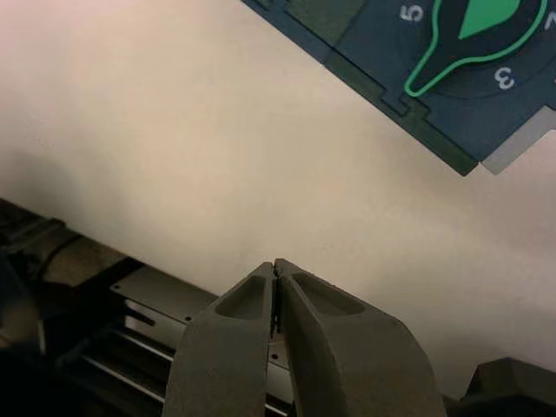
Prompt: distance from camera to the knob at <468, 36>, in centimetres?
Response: 18 cm

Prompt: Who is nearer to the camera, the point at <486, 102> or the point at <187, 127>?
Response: the point at <486, 102>

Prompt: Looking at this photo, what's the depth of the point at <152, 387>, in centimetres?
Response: 43 cm

